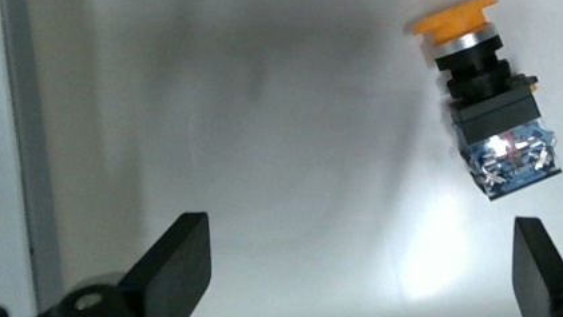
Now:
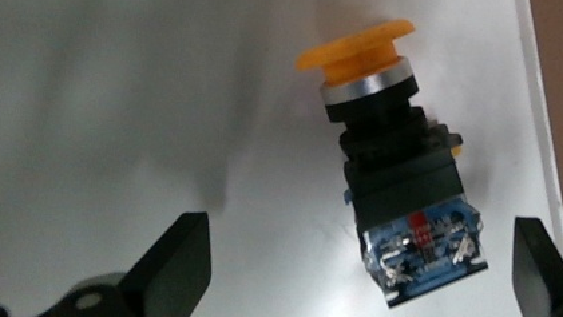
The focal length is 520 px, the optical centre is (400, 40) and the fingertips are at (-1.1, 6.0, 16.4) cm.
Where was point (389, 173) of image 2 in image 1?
[485, 105]
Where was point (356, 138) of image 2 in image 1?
[458, 81]
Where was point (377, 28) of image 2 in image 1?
[470, 1]
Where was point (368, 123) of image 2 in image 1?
[467, 70]
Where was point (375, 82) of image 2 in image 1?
[470, 39]
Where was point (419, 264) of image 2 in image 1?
[510, 169]
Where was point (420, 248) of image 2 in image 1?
[511, 157]
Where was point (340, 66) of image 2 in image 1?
[444, 29]
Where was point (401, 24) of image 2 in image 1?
out of view
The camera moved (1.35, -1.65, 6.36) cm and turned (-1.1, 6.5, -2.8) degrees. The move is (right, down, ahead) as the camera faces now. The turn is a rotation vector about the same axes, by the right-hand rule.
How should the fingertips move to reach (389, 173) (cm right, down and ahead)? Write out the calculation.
In image 1: (485, 105)
Lens distortion: small
Corrected for the turn = (485, 105) rotated by (1.1, -6.5, 2.8) degrees = (422, 97)
Disparity in y = 97 - 173 = -76 px
Pixels from centre = 97 - 40 = 57 px
Depth = (focal length * move down - pixels from centre * move ahead) / disparity = (520 * (-1.65) - 57 * 6.36) / (-76) = (-858 - 362.52) / (-76) = -1220.52 / (-76) = 16.1 cm
Right of the camera = (x - centre x) * depth / focal length = (389 - 400) * 16.1 / 520 = -0.3 cm
Down from the camera = (y - centre y) * depth / focal length = (173 - 40) * 16.1 / 520 = 4.1 cm
Offset = (right, down, depth) - fingertips = (-0.3, 4.1, 16.1) - (-1.1, 6.0, 16.4) = (0.8, -1.9, -0.3) cm
Would closing now pinch that exact spot? no
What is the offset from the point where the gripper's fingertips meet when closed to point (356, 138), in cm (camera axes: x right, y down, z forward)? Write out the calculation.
In image 1: (458, 81)
Lens distortion: small
Corrected for the turn = (458, 81) rotated by (1.1, -6.5, 2.8) degrees = (397, 72)
Disparity in y = 72 - 138 = -66 px
Pixels from centre = 72 - 40 = 32 px
Depth = (focal length * move down - pixels from centre * move ahead) / disparity = (520 * (-1.65) - 32 * 6.36) / (-66) = (-858 - 203.52) / (-66) = -1061.52 / (-66) = 16.1 cm
Right of the camera = (x - centre x) * depth / focal length = (356 - 400) * 16.1 / 520 = -1.4 cm
Down from the camera = (y - centre y) * depth / focal length = (138 - 40) * 16.1 / 520 = 3.0 cm
Offset = (right, down, depth) - fingertips = (-1.4, 3.0, 16.1) - (-1.1, 6.0, 16.4) = (-0.3, -3.0, -0.3) cm
Would closing now pinch that exact spot? no
